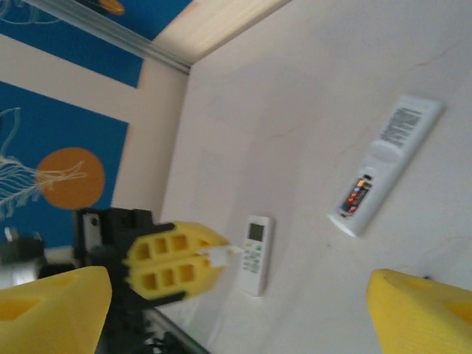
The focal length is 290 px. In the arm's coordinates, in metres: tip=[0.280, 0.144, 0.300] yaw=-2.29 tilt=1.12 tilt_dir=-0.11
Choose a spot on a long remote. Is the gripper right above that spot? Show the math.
Long remote: at (386, 163)
Going straight down, the gripper lands: right of the picture
Gap right in the picture ≈ -0.050 m
Gap up in the picture ≈ 0.136 m
Picture right, in the arm's axes = (cos(yaw), sin(yaw)) = (cos(-2.29), sin(-2.29)) = (-0.659, -0.752)
Picture up, in the arm's axes = (-sin(yaw), cos(yaw)) = (0.752, -0.659)
Move = gap right × picture right + gap up × picture up = -0.050 × (-0.659, -0.752) + 0.136 × (0.752, -0.659) = (0.135, -0.052) m
Goal = tip + move = (0.280, 0.144) + (0.135, -0.052) = (0.415, 0.092) m
Distance to move = √(0.135² + (-0.052)²) = 0.145 m
Lined up (within 0.02 m)? 0.145 ≥ 0.02, so no
